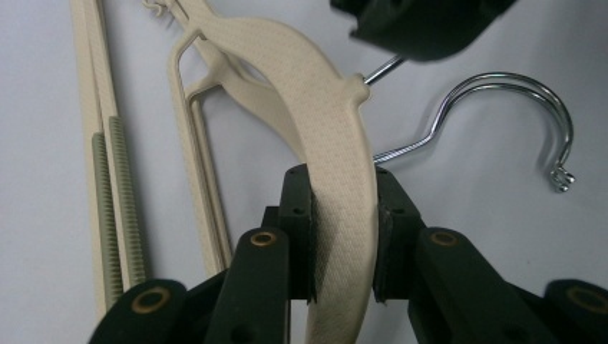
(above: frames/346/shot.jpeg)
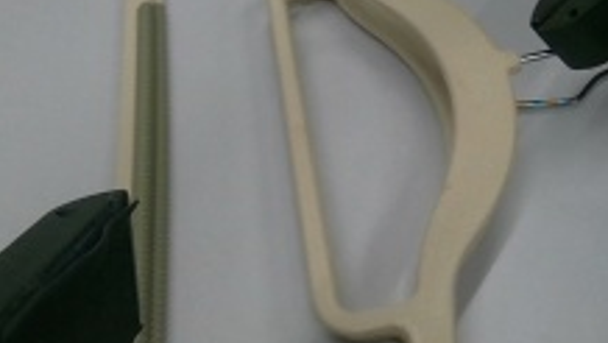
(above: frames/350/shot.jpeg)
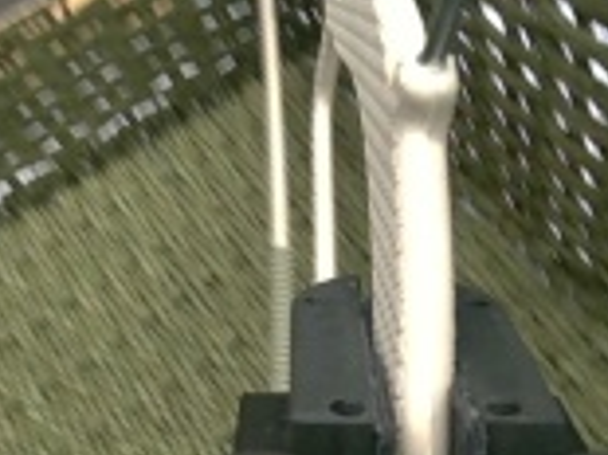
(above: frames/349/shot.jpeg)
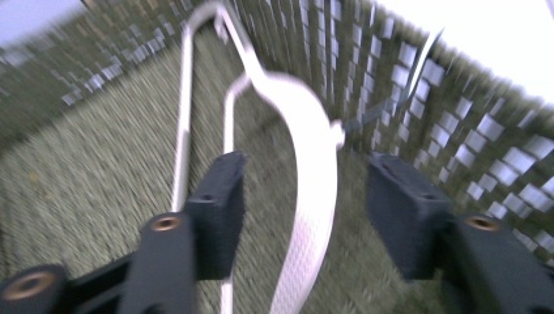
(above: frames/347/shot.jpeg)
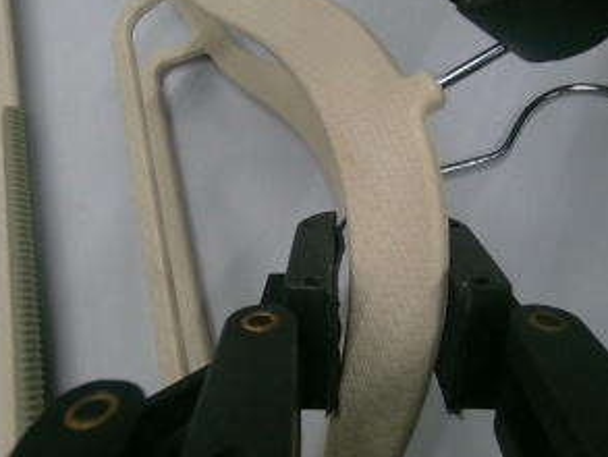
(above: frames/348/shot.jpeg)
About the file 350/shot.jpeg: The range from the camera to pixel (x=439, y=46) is 21.8cm.
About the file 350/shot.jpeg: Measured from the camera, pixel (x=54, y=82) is 22.8cm away.
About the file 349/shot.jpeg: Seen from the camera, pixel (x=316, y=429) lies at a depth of 7.7cm.
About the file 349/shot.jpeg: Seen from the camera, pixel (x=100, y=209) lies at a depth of 31.6cm.
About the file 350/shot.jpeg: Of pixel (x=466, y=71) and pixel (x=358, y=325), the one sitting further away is pixel (x=466, y=71).
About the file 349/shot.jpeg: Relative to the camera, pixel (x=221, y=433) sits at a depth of 24.8cm.
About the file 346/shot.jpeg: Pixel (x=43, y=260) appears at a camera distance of 16.0cm.
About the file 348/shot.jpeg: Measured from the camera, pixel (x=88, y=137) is 16.0cm away.
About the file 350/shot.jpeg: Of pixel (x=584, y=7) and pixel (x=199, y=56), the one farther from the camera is pixel (x=199, y=56).
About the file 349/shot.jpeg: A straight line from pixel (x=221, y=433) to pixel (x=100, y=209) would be 10.8cm long.
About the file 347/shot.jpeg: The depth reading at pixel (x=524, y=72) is 8.1cm.
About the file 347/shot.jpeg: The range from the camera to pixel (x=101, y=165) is 23.7cm.
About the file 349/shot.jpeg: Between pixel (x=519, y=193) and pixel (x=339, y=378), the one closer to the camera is pixel (x=339, y=378).
